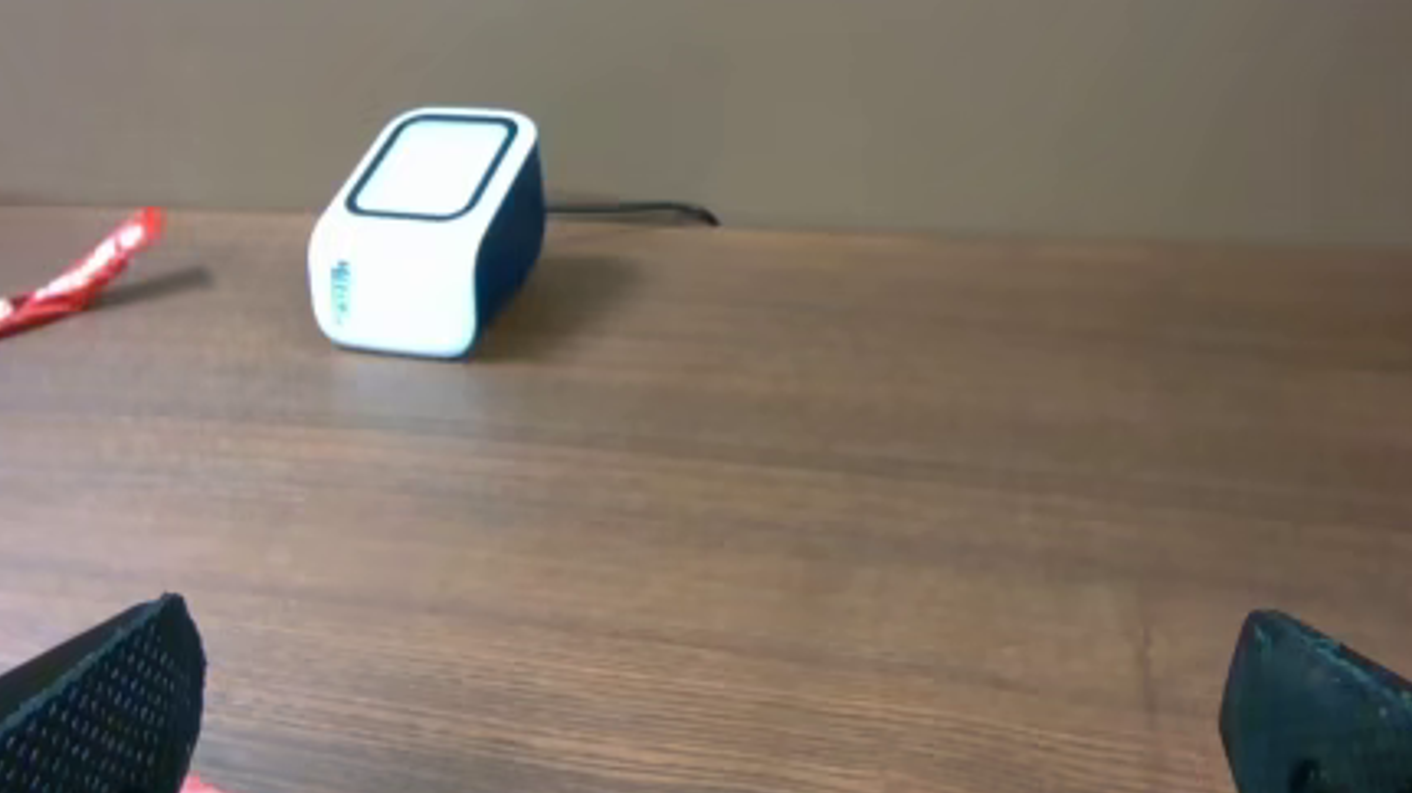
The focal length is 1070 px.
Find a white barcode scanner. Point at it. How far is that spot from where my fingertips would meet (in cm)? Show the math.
Where the fingertips would meet: at (712, 658), depth ≈ 9.5 cm
White barcode scanner: at (430, 227), depth ≈ 50.1 cm
Forward = object depth - fingertip depth = 50.1 - 9.5 = 40.6 cm
Right of the fingertips ≈ -13.3 cm
Down from the fingertips ≈ -5.4 cm
Distance = √(forward² + right² + down²) = √(40.6² + (-13.3)² + (-5.4)²) = 43.1 cm
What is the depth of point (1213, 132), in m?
0.568
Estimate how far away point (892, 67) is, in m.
0.583
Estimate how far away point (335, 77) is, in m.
0.646
